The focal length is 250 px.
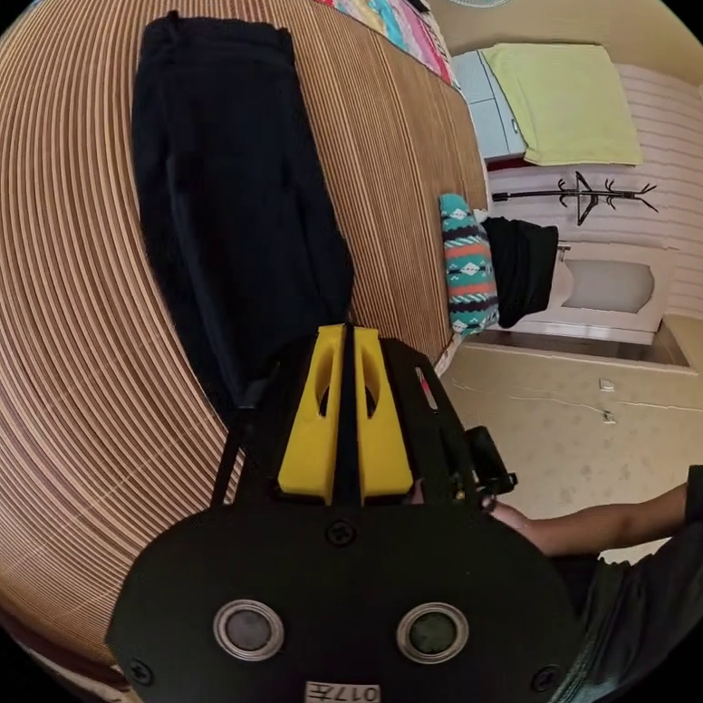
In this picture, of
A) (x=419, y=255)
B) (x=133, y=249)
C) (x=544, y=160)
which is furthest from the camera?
(x=544, y=160)

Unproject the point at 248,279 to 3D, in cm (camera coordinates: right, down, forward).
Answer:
(-10.0, -6.9, 23.1)

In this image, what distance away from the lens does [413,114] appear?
1.339 ft

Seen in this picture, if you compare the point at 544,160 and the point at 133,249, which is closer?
the point at 133,249

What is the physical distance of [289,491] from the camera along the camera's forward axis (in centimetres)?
6.2

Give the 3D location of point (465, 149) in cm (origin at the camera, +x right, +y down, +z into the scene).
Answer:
(37.6, -65.7, 62.5)

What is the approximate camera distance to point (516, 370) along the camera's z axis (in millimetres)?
1401

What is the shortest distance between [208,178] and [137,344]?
15.8 centimetres

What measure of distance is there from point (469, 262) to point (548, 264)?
0.392 m

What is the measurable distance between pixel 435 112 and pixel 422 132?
150mm

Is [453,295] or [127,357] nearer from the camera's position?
[127,357]

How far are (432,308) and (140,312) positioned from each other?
52.4 centimetres

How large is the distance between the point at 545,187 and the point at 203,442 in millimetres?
2175

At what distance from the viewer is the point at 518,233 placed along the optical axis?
636 mm

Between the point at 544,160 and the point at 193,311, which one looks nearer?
the point at 193,311

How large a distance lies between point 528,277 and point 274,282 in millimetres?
786

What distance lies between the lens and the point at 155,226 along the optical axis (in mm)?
159

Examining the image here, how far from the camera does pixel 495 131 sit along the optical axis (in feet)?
3.452

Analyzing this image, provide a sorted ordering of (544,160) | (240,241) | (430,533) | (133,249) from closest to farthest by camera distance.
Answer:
(430,533)
(133,249)
(240,241)
(544,160)

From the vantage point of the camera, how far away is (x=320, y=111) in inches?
10.02

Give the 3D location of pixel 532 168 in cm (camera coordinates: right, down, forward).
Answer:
(127.3, -125.7, 122.2)

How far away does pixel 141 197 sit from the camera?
142 mm

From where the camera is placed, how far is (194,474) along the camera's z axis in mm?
213
